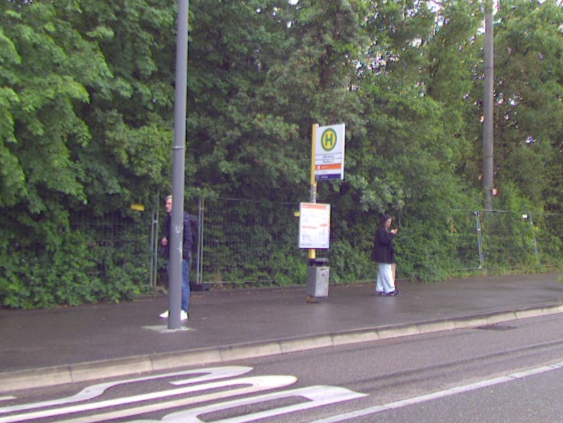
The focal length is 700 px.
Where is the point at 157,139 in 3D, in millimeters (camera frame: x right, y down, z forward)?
(-2341, -1295, 13258)

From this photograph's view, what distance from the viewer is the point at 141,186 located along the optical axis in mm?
13753

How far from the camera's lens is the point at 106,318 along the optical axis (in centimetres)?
1091

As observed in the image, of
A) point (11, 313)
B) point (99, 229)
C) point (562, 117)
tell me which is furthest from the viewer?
point (562, 117)

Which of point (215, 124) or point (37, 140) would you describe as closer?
point (37, 140)

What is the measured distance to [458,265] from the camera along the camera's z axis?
20.8 meters

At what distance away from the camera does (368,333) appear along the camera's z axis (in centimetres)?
1060

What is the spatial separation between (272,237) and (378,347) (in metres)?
7.06

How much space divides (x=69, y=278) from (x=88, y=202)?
1.40m

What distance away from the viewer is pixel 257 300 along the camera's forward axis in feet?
44.6

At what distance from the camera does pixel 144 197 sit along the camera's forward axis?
1396cm

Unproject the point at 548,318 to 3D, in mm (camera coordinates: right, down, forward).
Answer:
(4937, 1914, 13027)

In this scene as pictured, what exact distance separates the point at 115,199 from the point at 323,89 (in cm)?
614

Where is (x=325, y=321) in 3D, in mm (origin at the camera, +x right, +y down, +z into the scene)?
(685, 1641, 10857)

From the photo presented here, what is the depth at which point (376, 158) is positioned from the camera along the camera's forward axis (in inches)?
702

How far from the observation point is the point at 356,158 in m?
17.3

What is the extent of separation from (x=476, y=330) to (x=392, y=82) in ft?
29.8

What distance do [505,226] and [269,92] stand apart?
11894mm

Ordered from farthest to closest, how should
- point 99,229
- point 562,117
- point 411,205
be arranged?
point 562,117 > point 411,205 > point 99,229

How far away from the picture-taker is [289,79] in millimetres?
15324

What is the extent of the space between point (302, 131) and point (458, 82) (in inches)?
331

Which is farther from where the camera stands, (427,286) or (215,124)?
(427,286)

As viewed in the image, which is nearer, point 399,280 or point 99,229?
point 99,229
